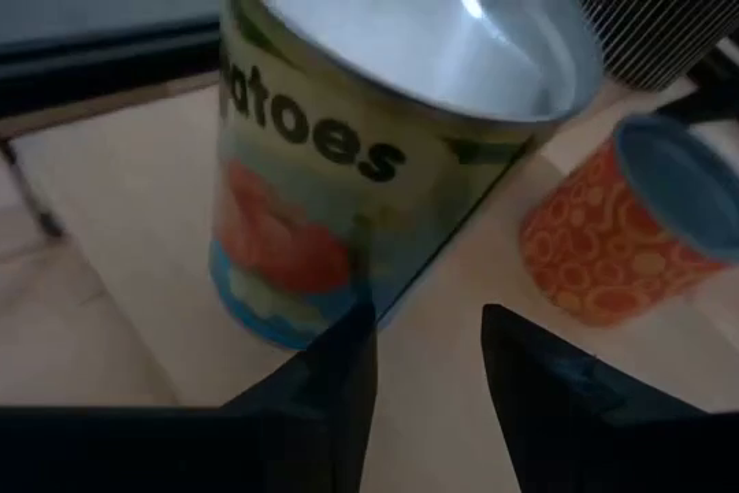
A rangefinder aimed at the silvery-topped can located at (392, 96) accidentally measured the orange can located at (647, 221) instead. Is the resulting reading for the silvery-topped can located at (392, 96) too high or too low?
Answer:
too high
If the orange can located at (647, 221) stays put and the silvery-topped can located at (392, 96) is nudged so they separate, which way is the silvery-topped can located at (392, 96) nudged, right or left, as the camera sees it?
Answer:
left
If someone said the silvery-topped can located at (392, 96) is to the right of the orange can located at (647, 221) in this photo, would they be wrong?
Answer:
yes
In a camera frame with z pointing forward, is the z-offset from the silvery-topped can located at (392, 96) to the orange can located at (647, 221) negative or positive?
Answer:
positive
